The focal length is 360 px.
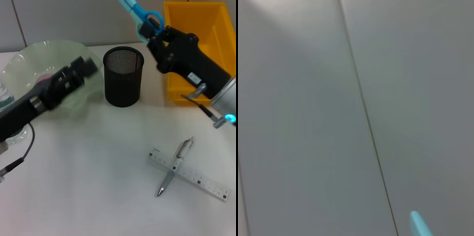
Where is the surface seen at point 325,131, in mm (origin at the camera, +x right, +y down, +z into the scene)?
(-57, 25, 661)

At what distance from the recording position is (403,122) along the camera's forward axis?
21.39 inches

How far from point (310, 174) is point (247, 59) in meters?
0.360

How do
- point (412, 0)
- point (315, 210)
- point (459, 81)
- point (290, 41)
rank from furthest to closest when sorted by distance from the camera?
point (290, 41) → point (315, 210) → point (412, 0) → point (459, 81)

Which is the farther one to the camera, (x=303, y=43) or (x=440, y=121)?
(x=303, y=43)

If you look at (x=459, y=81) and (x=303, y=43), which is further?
(x=303, y=43)

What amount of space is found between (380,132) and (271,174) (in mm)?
305

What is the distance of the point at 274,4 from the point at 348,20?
0.817 ft

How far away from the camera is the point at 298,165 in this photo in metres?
0.703

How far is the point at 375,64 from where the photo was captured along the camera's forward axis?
1.948 ft

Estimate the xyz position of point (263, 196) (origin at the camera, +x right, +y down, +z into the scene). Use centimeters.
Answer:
(-20.0, 16.9, 77.7)

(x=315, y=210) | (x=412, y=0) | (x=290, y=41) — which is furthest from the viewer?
(x=290, y=41)

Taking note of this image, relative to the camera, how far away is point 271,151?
770mm

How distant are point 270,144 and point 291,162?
83 millimetres

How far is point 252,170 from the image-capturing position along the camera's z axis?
814mm

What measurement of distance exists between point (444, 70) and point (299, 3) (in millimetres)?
381

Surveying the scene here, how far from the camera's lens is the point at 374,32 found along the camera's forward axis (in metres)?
0.603

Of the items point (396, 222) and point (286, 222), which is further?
point (286, 222)

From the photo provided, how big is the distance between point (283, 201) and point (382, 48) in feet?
1.211

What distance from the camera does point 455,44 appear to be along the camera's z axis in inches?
19.56

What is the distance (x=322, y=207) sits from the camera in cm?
64.7

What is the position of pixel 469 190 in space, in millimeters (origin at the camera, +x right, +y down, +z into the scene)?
(144, 92, 457)

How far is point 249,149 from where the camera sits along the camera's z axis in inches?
32.70
